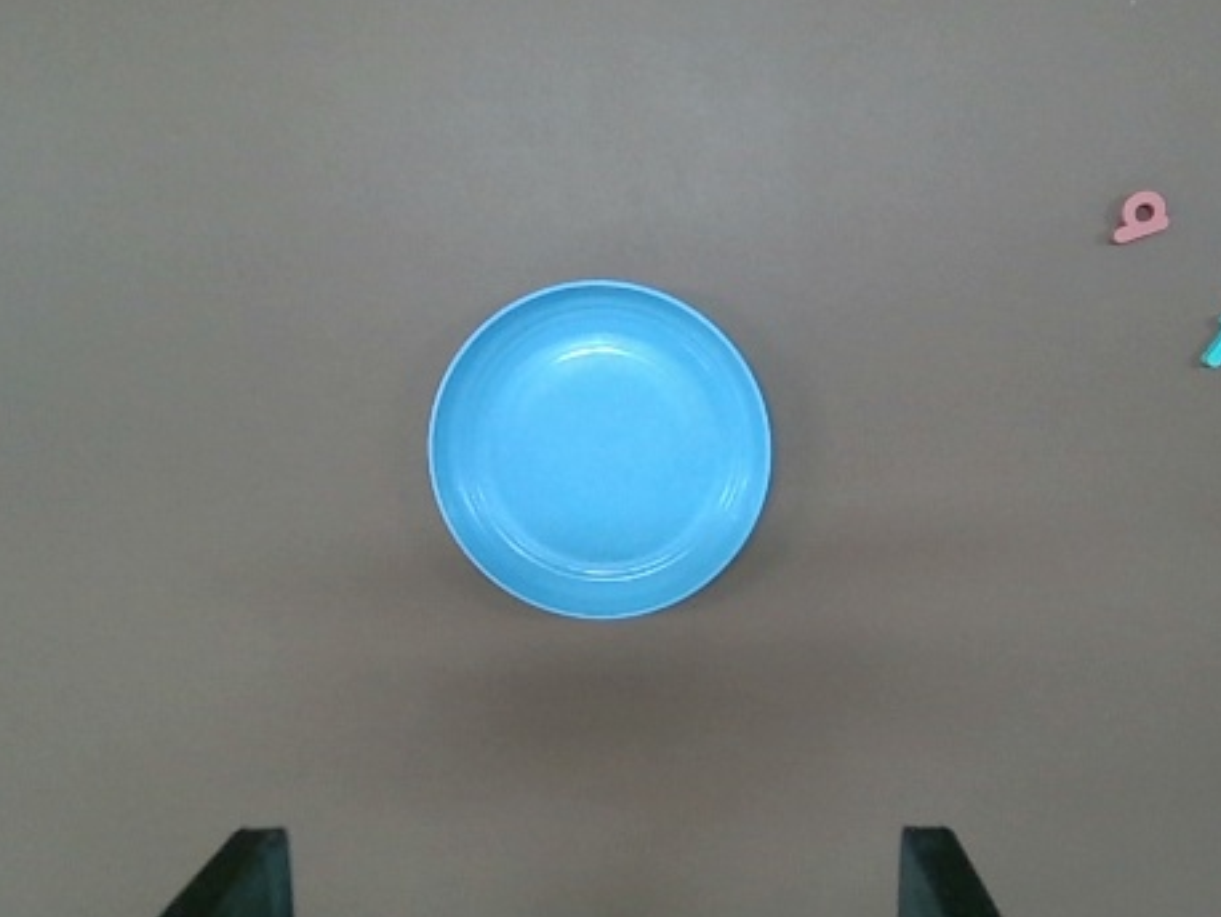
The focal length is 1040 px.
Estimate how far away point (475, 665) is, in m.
0.641
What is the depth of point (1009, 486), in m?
0.623
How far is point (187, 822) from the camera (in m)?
0.657
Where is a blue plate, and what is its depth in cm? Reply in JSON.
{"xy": [598, 419], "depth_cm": 61.1}
